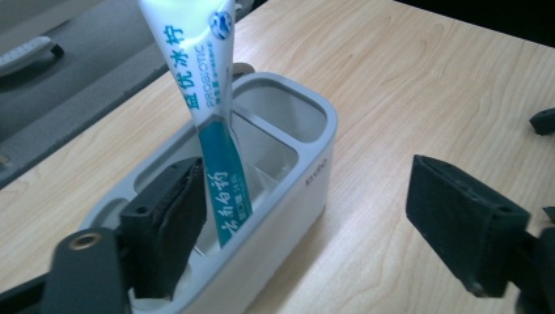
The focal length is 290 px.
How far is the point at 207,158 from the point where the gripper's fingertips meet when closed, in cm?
6.3

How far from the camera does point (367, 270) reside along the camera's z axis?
22.0cm

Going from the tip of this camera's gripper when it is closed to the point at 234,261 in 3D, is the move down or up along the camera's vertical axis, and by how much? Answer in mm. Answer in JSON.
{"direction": "down", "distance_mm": 43}

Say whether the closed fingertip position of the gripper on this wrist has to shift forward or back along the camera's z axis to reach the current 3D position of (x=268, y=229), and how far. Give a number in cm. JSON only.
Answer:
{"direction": "forward", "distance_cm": 4.1}

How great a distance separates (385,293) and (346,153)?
0.127 metres

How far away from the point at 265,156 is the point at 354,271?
0.113m

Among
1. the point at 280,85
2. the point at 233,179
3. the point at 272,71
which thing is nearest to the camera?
the point at 233,179

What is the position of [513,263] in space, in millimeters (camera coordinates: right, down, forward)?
(54, 24, 64)

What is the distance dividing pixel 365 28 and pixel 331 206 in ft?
0.870

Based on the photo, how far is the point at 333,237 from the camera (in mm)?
237

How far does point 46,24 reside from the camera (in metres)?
1.012

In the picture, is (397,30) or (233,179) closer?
(233,179)

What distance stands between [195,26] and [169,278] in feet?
0.344

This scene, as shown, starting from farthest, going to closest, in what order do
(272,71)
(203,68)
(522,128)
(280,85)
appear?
1. (272,71)
2. (522,128)
3. (280,85)
4. (203,68)

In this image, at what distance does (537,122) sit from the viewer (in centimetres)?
26.3

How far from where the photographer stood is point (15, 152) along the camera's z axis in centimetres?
116.0

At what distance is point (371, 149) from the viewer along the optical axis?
0.279 metres

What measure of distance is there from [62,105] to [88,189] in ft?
4.254

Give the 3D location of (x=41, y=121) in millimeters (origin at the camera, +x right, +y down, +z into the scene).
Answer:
(-1045, -160, 1245)

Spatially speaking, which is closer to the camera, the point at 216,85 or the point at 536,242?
the point at 536,242

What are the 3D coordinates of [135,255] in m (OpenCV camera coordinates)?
(-0.033, 0.023, 0.066)

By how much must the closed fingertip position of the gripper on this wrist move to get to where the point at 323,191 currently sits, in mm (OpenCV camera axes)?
(24, 18, 96)

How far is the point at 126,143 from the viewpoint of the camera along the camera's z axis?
0.321 meters

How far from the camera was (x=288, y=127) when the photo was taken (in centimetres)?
20.6

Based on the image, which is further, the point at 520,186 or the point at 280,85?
the point at 520,186

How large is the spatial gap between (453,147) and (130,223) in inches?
11.44

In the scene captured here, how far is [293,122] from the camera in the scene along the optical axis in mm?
199
